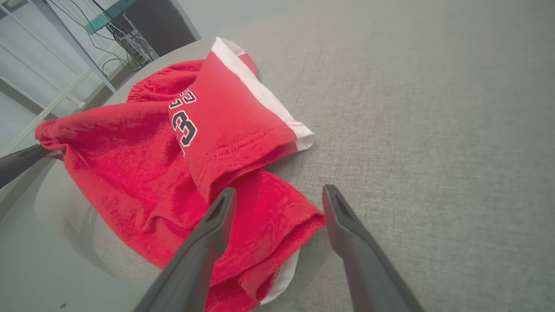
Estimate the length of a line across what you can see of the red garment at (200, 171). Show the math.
Physical size ≈ 16.0 cm
Endpoints: (121, 238), (281, 105)
Size in the image = √((281 - 121)² + (238 - 105)²) = 208 px
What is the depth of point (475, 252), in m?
0.090
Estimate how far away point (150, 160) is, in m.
0.188
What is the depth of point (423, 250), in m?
0.099
